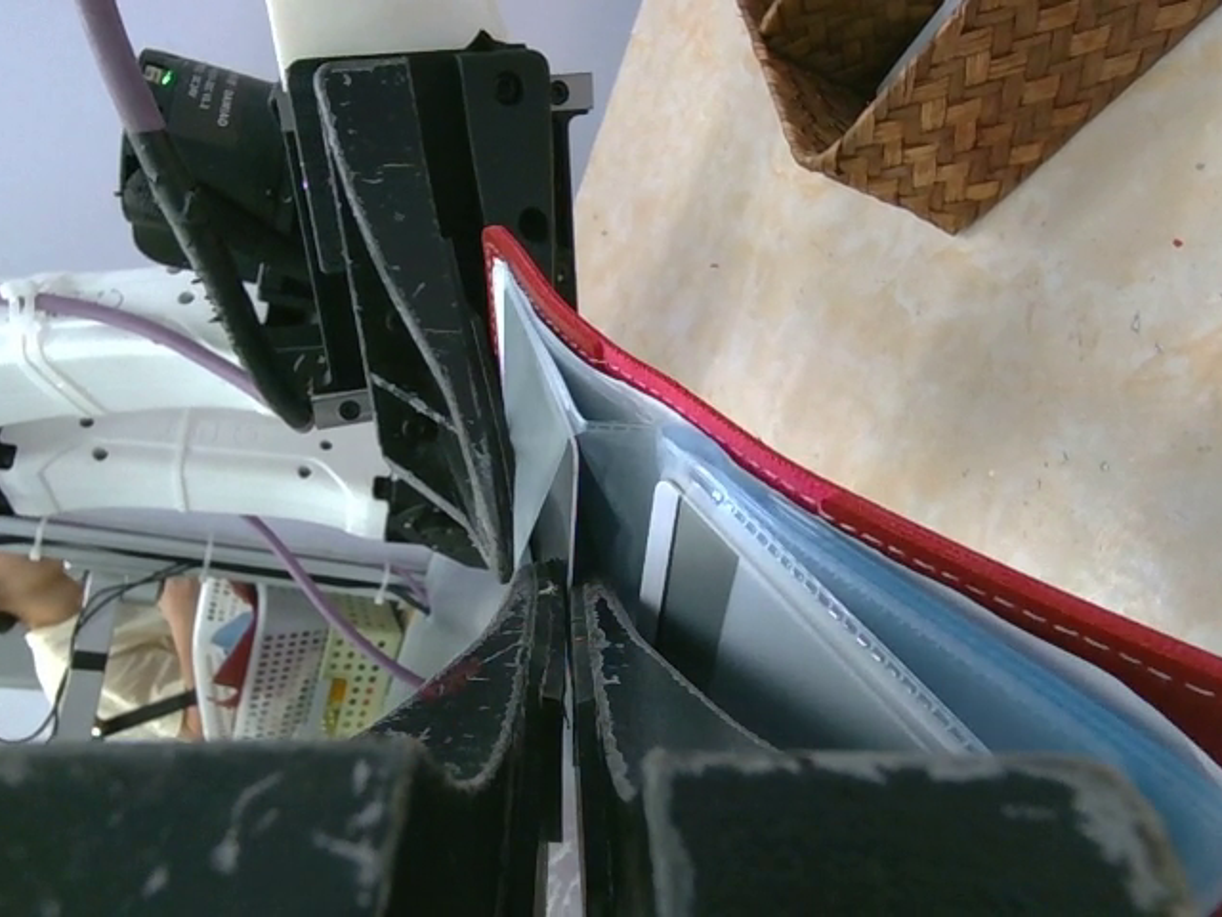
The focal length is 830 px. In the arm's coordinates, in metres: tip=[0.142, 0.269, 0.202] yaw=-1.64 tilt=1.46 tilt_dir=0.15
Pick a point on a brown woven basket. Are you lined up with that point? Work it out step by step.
Brown woven basket: pixel (1026, 65)
Going straight down, the gripper lands at: (1175, 683)
Error right in the image ~ 0.037 m (measured parallel to the ground, though from here the point appears left of the landing spot)
Error up in the image ~ 0.185 m
Image right, in the arm's axes = (cos(yaw), sin(yaw)) = (cos(-1.64), sin(-1.64)) = (-0.069, -0.998)
Image up, in the arm's axes = (-sin(yaw), cos(yaw)) = (0.998, -0.069)
Move = error right * image right + error up * image up = 0.037 * (-0.069, -0.998) + 0.185 * (0.998, -0.069) = (0.182, -0.050) m
New position = tip + move = (0.142, 0.269) + (0.182, -0.050) = (0.324, 0.219) m
Distance to move = sqrt(0.182**2 + (-0.050)**2) = 0.189 m
Lined up (within 0.02 m)? 0.189 >= 0.02, so no
